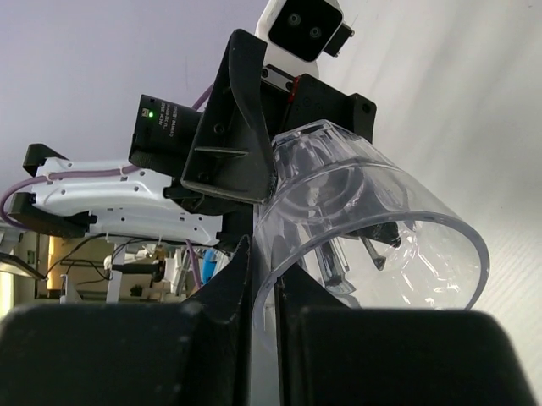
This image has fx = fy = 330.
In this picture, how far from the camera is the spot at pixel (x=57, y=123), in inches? Estimated at 28 in.
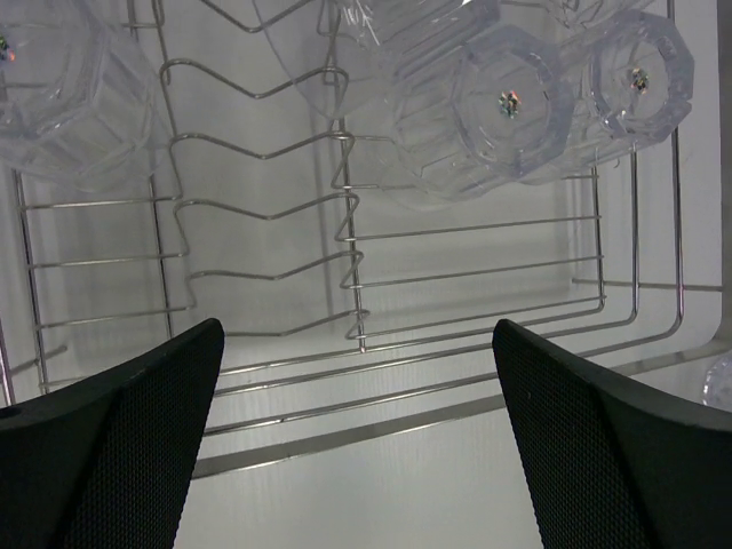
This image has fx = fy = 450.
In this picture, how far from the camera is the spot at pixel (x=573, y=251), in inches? Estimated at 14 in.
